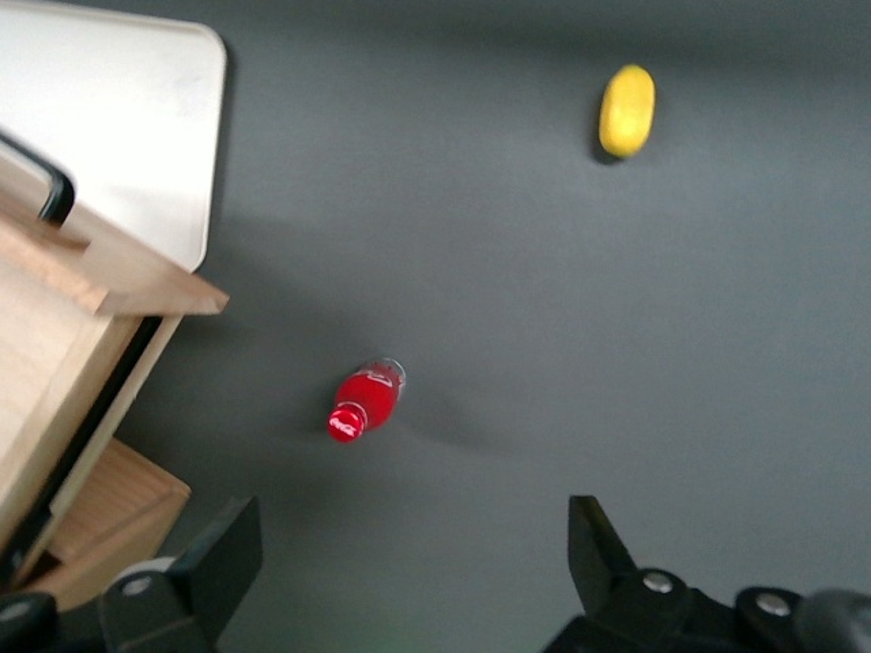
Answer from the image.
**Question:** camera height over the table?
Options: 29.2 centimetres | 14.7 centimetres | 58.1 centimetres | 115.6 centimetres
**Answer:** 58.1 centimetres

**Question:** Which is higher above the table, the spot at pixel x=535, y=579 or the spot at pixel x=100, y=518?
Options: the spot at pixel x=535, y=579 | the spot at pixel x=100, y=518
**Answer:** the spot at pixel x=100, y=518

